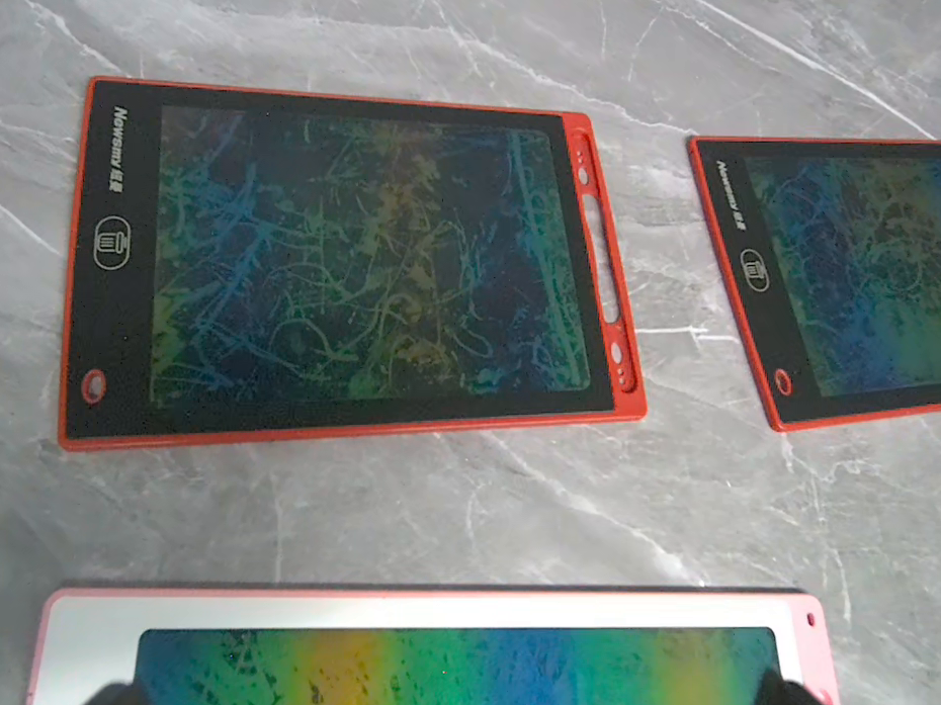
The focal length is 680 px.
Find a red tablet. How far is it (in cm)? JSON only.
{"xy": [339, 266], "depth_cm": 27.5}
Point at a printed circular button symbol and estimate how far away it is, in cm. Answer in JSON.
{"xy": [109, 233], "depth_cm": 25.7}
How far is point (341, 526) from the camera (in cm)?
24.4
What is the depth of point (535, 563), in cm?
25.6
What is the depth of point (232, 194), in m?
0.274
